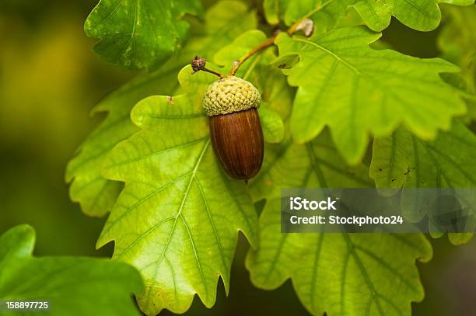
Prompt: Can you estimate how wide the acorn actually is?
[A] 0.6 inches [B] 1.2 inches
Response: [A]

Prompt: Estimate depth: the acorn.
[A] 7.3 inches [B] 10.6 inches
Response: [B]

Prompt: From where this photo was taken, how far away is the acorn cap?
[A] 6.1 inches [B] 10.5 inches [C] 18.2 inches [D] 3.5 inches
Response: [B]

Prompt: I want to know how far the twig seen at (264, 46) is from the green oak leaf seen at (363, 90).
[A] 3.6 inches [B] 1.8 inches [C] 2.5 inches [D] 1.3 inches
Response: [C]

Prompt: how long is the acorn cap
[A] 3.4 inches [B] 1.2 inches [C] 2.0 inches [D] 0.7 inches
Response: [D]

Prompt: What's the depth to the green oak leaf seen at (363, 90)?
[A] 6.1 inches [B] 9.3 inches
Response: [B]

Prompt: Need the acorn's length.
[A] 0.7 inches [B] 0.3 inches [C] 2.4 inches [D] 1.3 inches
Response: [D]

